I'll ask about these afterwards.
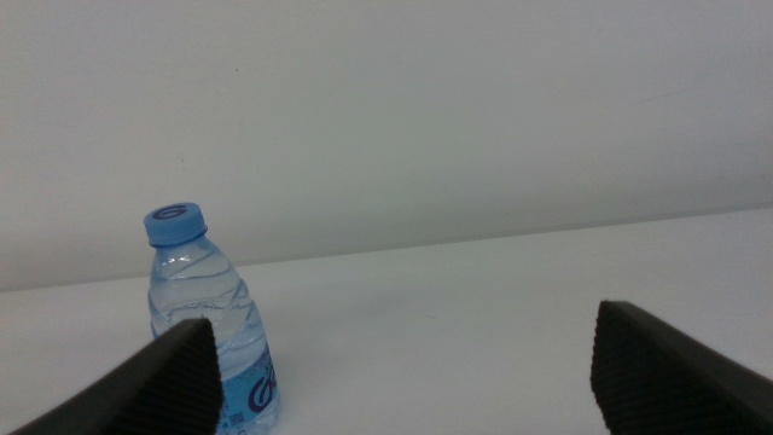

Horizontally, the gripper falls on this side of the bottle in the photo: right
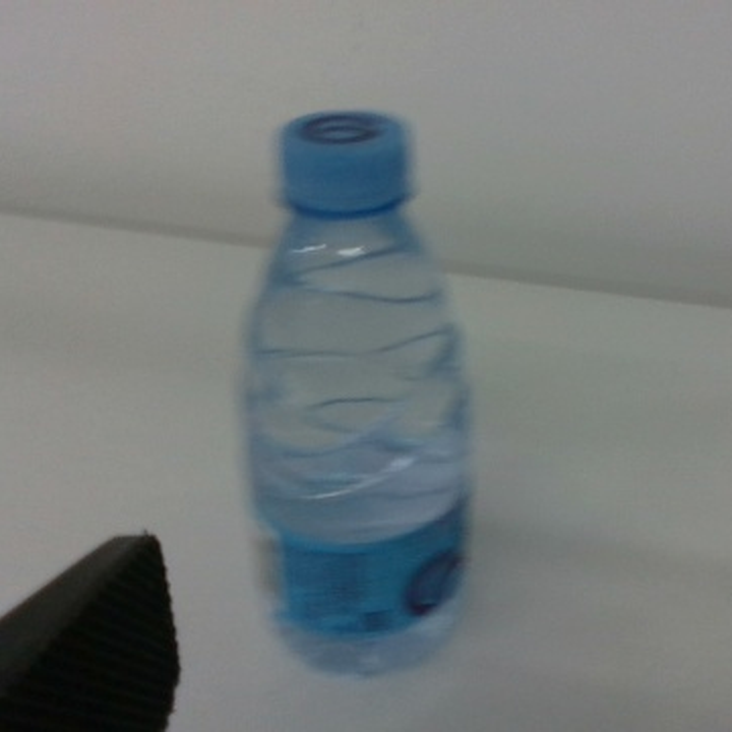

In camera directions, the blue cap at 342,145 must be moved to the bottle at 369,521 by 0.005 metres right, 0.098 metres down and 0.017 metres forward.
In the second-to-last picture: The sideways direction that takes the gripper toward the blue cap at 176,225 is left.
